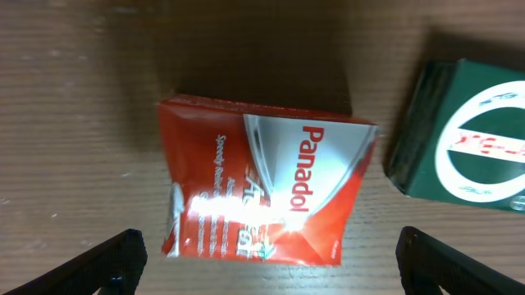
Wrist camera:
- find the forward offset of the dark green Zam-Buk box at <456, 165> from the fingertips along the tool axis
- 3.3 cm.
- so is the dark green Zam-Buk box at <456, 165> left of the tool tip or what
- No
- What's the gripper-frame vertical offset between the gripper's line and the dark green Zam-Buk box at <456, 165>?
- Move 1.3 cm up.
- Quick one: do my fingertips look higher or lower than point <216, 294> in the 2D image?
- The fingertips are higher in the 2D image.
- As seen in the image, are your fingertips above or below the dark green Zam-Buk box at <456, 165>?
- The fingertips appear below the dark green Zam-Buk box at <456, 165> in the image.
